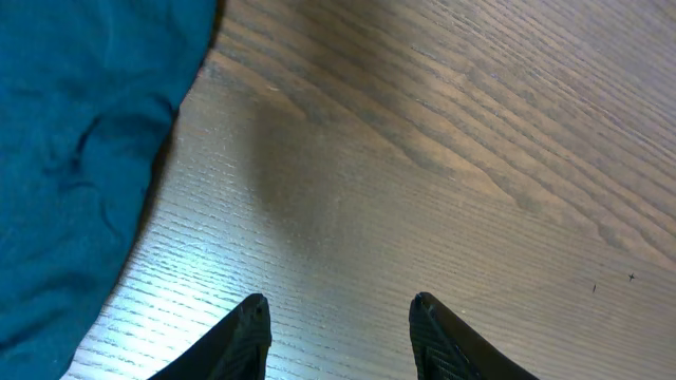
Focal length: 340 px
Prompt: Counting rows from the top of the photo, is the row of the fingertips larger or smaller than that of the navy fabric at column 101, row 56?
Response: larger

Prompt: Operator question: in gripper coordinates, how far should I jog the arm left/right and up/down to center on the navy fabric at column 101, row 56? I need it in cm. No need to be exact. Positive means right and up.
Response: [-11, 6]

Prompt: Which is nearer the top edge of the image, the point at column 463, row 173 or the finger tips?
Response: the point at column 463, row 173

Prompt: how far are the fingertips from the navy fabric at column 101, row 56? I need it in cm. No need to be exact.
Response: 16

